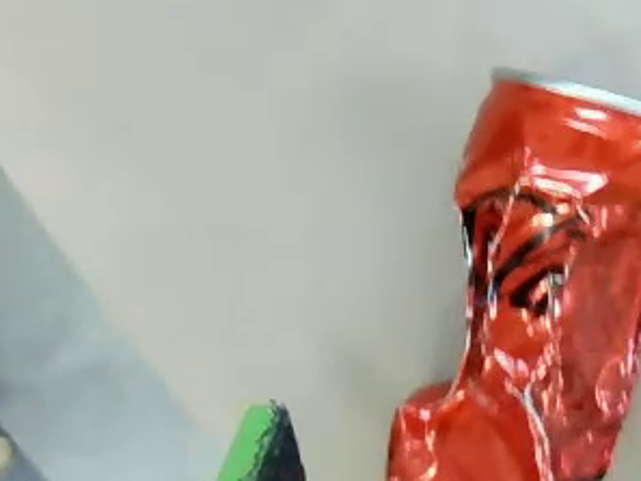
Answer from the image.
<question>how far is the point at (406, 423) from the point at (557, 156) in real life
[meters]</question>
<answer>The distance of the point at (557, 156) from the point at (406, 423) is about 0.080 m.</answer>
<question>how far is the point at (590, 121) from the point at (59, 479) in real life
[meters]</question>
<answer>The distance of the point at (59, 479) from the point at (590, 121) is about 1.496 m.</answer>
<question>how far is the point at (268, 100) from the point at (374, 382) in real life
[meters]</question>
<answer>The distance of the point at (374, 382) from the point at (268, 100) is about 0.086 m.</answer>
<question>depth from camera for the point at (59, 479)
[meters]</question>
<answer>From the viewpoint of this photo, the point at (59, 479) is 1.438 m away.</answer>
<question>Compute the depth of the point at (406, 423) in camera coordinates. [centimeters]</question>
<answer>Relative to the camera, the point at (406, 423) sits at a depth of 19.2 cm.</answer>
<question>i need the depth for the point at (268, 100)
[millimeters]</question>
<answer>The estimated depth of the point at (268, 100) from the camera is 210 mm.</answer>
